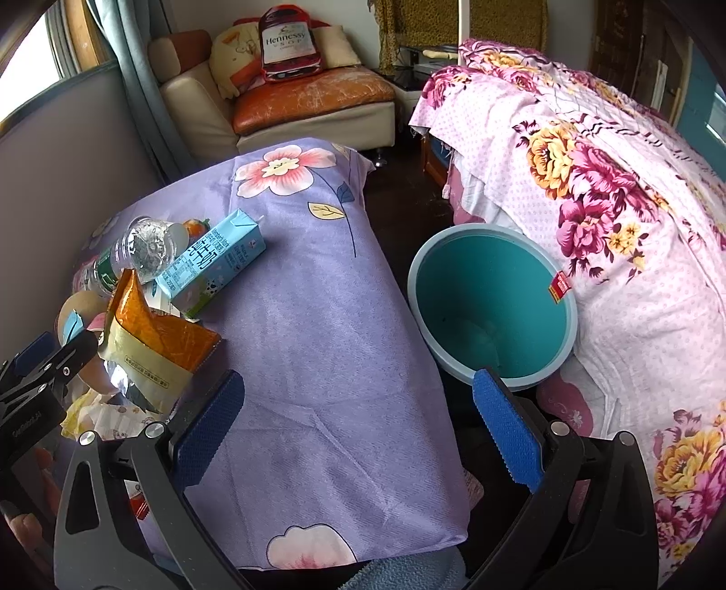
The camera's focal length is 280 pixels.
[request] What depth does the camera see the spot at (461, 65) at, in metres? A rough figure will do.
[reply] 0.58
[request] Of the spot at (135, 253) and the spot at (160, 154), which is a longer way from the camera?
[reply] spot at (160, 154)
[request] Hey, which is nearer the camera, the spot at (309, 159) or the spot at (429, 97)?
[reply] spot at (309, 159)
